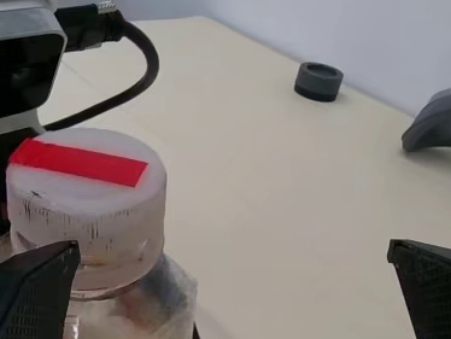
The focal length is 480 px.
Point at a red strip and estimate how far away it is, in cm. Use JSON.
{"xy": [82, 162], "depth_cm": 12.9}
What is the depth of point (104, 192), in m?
0.120
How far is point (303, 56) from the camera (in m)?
0.771
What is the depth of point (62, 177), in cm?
12.4
